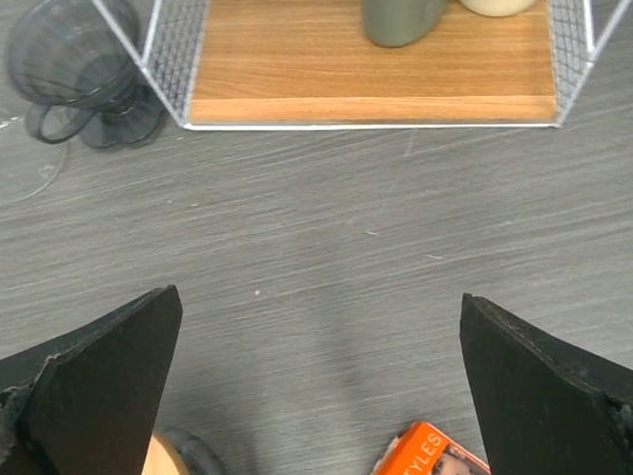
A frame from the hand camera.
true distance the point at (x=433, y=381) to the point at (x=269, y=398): 113 millimetres
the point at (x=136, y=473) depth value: 121 millimetres
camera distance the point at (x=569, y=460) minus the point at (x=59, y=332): -307 millimetres
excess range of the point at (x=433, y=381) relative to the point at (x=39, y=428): 257 millimetres
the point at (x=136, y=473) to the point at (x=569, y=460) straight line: 96 millimetres
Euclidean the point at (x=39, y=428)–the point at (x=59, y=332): 349 millimetres
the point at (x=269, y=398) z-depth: 349 millimetres
